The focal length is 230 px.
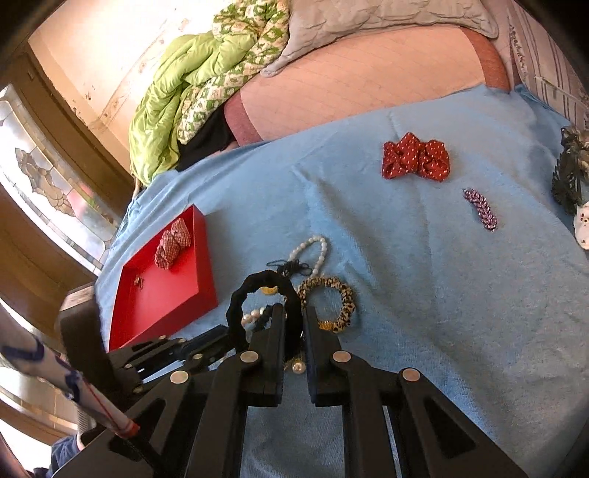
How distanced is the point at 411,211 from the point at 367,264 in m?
0.080

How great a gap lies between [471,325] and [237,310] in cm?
17.4

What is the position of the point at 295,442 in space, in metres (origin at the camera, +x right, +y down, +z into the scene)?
(0.004, 0.146, 0.129)

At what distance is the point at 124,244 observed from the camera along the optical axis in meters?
0.554

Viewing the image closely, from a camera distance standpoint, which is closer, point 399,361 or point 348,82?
point 399,361

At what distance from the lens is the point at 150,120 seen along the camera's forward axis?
56.4 cm

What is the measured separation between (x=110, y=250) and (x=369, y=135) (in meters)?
0.893

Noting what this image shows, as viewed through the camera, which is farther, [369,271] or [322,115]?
[322,115]

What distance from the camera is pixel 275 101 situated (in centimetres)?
47.3

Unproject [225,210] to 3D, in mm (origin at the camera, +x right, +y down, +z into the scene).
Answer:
(-119, -79, 398)

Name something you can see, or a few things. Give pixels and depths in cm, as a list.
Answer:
- black scrunchie (239, 298): 14.0 cm
- red tray (166, 291): 33.4 cm
- red dotted bow (416, 156): 21.5 cm

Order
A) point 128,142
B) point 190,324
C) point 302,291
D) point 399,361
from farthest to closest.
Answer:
1. point 128,142
2. point 190,324
3. point 302,291
4. point 399,361

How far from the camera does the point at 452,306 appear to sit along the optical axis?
0.144m

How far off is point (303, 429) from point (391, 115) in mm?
505

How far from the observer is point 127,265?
420 millimetres

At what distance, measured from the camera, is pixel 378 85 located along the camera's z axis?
37.7cm

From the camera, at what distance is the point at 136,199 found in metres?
0.754

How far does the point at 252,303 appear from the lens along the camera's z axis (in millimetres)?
243
